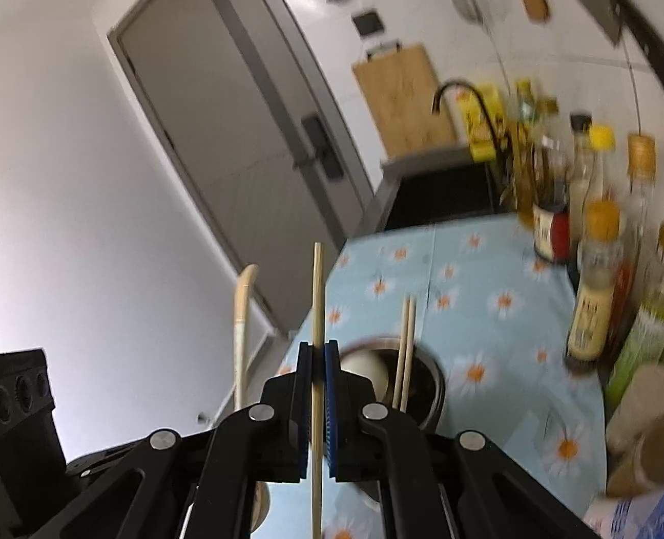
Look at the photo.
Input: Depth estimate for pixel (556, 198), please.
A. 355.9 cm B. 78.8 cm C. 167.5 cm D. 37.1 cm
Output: D. 37.1 cm
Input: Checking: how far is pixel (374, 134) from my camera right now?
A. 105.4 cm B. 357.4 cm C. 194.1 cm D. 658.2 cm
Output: A. 105.4 cm
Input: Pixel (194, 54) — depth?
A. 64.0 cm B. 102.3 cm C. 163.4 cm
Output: B. 102.3 cm
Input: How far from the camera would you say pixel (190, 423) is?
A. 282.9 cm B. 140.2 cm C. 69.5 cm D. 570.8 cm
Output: B. 140.2 cm
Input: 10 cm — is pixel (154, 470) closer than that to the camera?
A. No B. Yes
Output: B. Yes
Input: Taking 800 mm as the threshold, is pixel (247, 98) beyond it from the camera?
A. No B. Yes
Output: B. Yes
